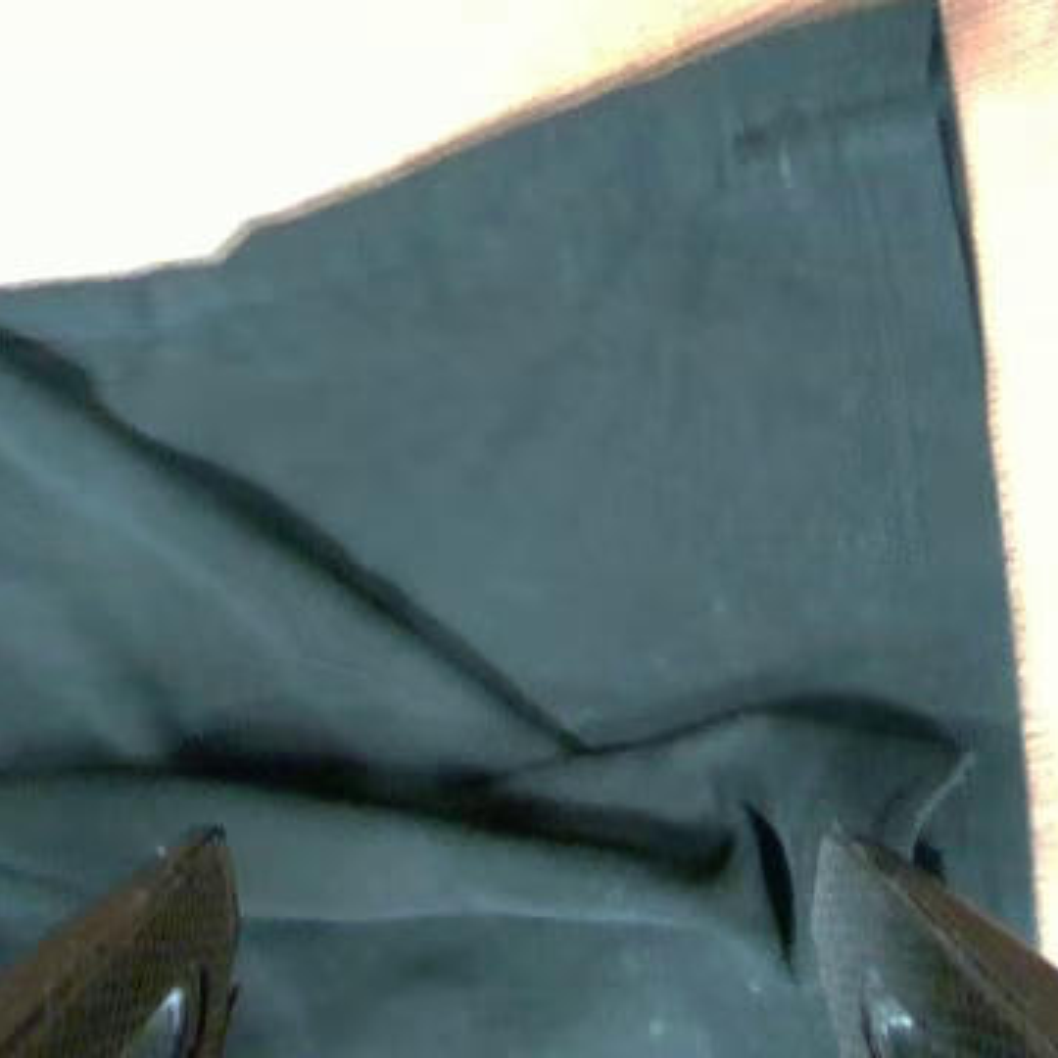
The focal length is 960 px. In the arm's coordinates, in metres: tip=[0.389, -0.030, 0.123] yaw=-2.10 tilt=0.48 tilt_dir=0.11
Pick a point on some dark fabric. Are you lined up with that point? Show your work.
Dark fabric: pixel (415, 545)
Spot straight below the gripper: (722, 650)
Offset right in the picture ~ -0.080 m
Offset up in the picture ~ 0.023 m
Picture right, in the arm's axes = (cos(yaw), sin(yaw)) = (cos(-2.10), sin(-2.10)) = (-0.505, -0.863)
Picture up, in the arm's axes = (-sin(yaw), cos(yaw)) = (0.863, -0.505)
Move = offset right * picture right + offset up * picture up = -0.080 * (-0.505, -0.863) + 0.023 * (0.863, -0.505) = (0.060, 0.057) m
Goal = tip + move = (0.389, -0.030) + (0.060, 0.057) = (0.449, 0.027) m
Distance to move = sqrt(0.060**2 + 0.057**2) = 0.083 m
Lined up (within 0.02 m)? 0.083 >= 0.02, so no
